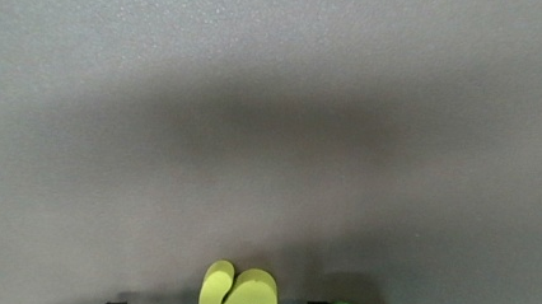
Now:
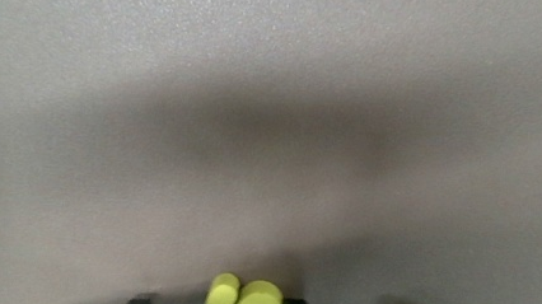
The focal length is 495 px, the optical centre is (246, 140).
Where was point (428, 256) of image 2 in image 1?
[374, 239]
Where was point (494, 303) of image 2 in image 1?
[440, 286]
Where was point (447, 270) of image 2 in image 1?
[393, 253]
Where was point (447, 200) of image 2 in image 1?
[392, 183]
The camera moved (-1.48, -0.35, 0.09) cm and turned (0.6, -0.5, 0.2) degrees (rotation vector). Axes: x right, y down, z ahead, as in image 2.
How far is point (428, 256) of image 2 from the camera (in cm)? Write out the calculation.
Same point in image 1: (374, 239)
Lens distortion: small
Corrected for the turn = (374, 239) rotated by (-0.6, 0.5, -0.2) degrees = (379, 244)
Shift in x = 379 - 428 = -49 px
Pixels from centre = 379 - 246 = 133 px
Depth = (focal length * move right - pixels from centre * move ahead) / shift = (495 * (-1.48) - 133 * 0.09) / (-49) = (-732.6 - 11.97) / (-49) = -744.57 / (-49) = 15.2 cm
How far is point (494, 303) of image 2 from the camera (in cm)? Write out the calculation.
Same point in image 1: (440, 286)
Lens distortion: small
Corrected for the turn = (440, 286) rotated by (-0.6, 0.5, -0.2) degrees = (446, 291)
Shift in x = 446 - 494 = -48 px
Pixels from centre = 446 - 246 = 200 px
Depth = (focal length * move right - pixels from centre * move ahead) / shift = (495 * (-1.48) - 200 * 0.09) / (-48) = (-732.6 - 18) / (-48) = -750.6 / (-48) = 15.6 cm
